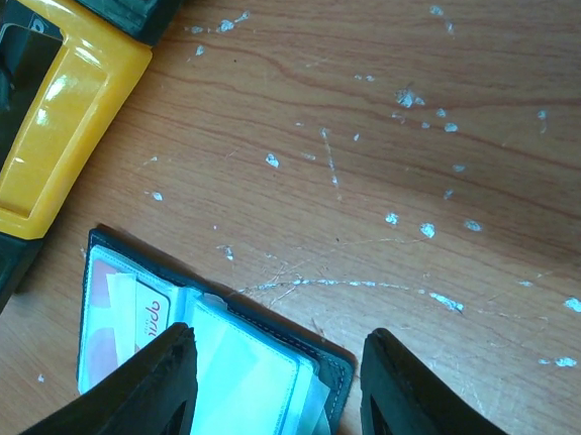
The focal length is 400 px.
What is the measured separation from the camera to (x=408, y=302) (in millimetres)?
140

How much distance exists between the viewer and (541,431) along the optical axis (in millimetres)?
126

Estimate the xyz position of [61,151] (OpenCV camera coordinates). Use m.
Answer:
(-0.098, -0.028, 0.164)

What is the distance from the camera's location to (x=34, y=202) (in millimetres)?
179

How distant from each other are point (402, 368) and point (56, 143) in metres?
0.16

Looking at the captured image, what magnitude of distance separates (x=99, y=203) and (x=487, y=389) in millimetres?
200

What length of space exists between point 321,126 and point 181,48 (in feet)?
0.26

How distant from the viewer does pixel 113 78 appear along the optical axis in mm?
145

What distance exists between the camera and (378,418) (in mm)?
84

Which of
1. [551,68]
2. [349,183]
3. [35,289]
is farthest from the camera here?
[35,289]

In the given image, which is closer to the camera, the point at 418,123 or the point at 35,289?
the point at 418,123

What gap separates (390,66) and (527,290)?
0.271 feet

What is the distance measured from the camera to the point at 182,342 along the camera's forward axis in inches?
3.33

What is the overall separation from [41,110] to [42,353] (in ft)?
0.63

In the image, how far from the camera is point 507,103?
117mm

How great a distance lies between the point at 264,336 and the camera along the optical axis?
161 millimetres

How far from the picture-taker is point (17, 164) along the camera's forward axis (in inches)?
6.51

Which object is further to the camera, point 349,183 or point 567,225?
point 349,183

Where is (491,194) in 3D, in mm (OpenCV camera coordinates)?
(62, -7, 123)

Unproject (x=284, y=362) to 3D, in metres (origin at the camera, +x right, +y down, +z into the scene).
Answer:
(-0.002, 0.057, 0.156)

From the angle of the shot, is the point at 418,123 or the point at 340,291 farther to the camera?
the point at 340,291

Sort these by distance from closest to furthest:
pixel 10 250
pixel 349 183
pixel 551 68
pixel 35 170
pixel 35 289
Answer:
pixel 551 68 → pixel 349 183 → pixel 35 170 → pixel 10 250 → pixel 35 289

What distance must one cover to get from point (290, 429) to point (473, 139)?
127 mm
